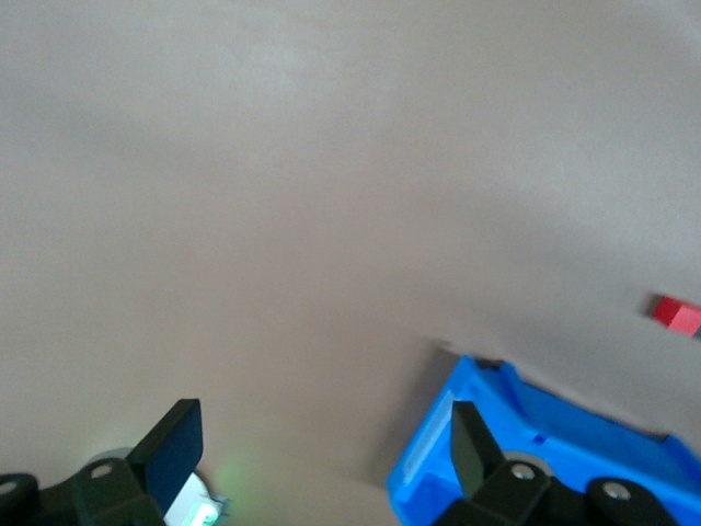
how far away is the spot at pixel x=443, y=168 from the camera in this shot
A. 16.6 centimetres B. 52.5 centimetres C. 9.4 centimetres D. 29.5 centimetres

B

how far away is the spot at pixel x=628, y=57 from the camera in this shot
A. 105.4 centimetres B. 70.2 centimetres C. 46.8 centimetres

C

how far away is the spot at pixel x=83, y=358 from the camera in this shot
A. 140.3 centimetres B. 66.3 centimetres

B

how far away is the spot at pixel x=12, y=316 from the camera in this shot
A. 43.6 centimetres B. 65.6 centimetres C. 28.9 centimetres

B

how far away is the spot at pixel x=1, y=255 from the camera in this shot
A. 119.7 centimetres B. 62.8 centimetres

B

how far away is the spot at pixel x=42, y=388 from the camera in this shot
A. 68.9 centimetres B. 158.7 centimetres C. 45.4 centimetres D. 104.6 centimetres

A

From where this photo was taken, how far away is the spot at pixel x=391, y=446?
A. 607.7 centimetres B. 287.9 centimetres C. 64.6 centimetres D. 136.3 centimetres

C

